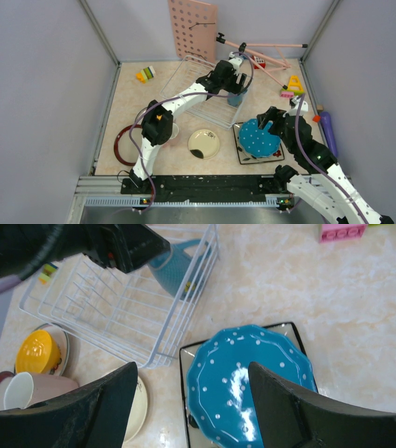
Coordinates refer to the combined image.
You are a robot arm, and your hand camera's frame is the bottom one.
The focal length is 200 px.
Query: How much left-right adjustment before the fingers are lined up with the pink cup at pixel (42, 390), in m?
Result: 0.296 m to the left
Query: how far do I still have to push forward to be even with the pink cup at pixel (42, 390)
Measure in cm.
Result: 9.0 cm
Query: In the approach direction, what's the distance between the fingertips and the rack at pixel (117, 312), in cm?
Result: 29.3 cm
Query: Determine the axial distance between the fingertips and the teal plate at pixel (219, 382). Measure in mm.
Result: 80 mm
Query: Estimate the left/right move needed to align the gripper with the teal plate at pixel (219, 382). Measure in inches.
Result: 1.6 in to the right
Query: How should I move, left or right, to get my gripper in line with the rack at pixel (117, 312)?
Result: left
